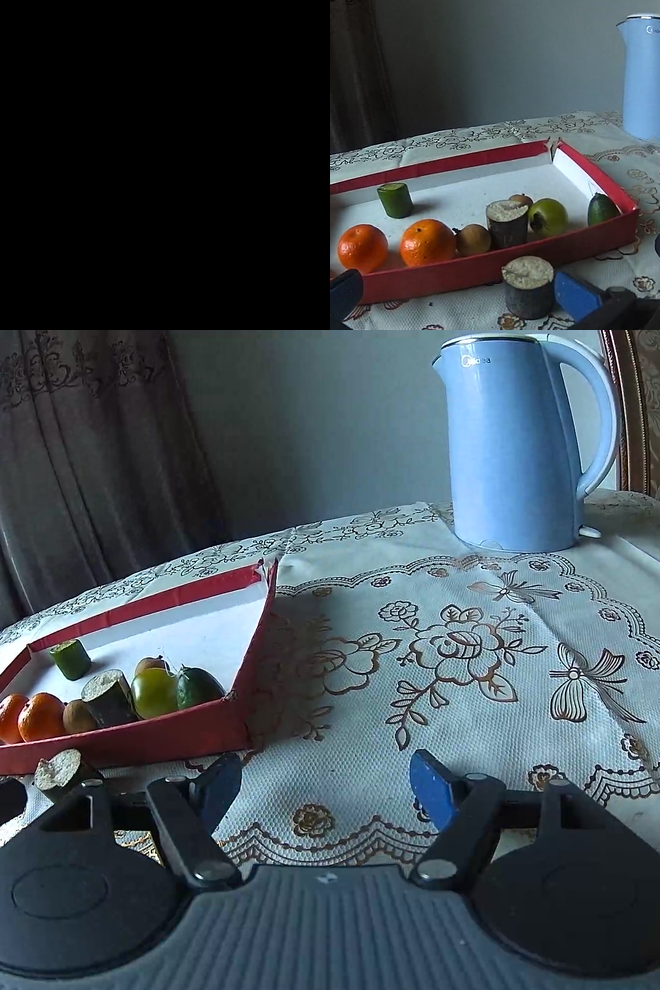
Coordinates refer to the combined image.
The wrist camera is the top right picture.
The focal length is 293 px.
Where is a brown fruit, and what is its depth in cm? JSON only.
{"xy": [473, 240], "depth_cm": 22.7}
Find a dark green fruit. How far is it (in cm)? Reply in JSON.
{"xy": [602, 209], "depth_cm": 21.6}
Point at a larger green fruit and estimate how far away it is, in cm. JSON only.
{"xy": [548, 216], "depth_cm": 23.4}
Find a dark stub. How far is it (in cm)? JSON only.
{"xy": [507, 224], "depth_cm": 22.5}
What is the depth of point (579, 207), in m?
0.281
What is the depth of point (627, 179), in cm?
32.3
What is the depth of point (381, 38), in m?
1.118
